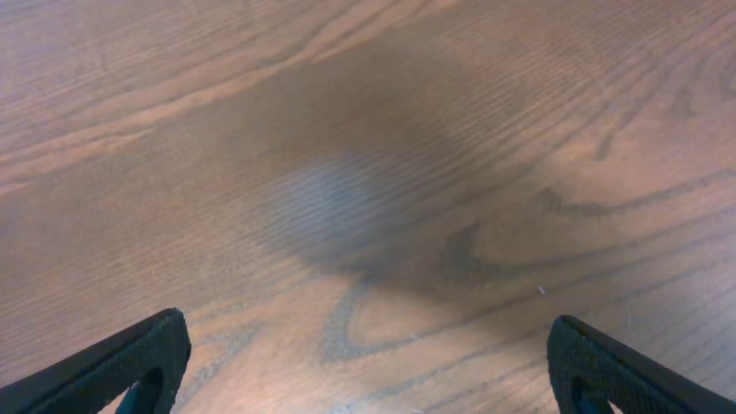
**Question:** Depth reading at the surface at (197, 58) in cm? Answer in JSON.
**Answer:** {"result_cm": 32.2}

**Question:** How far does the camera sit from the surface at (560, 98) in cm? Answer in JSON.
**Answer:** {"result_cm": 27.7}

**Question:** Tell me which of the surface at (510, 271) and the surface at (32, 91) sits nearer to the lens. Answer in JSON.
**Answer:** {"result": "surface at (510, 271)"}

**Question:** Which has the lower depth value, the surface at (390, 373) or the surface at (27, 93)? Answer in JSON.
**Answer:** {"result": "surface at (390, 373)"}

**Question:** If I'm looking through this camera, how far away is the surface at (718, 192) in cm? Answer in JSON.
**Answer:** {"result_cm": 24.3}

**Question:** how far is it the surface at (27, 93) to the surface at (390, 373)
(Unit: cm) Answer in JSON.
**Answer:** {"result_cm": 38.4}

